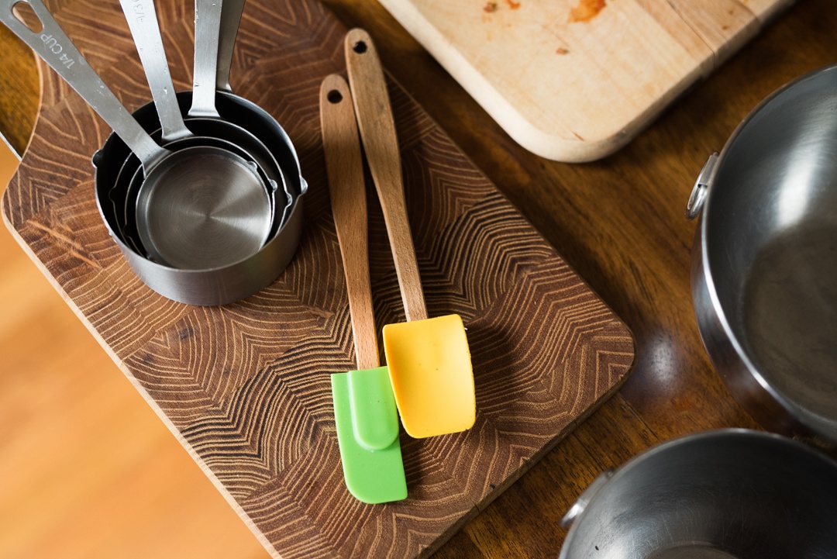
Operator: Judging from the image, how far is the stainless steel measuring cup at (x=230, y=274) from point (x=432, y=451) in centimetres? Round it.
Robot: 12
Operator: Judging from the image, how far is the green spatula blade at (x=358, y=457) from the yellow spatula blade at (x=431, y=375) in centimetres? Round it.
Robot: 5
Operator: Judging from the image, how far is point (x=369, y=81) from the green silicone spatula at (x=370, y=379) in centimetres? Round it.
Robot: 15
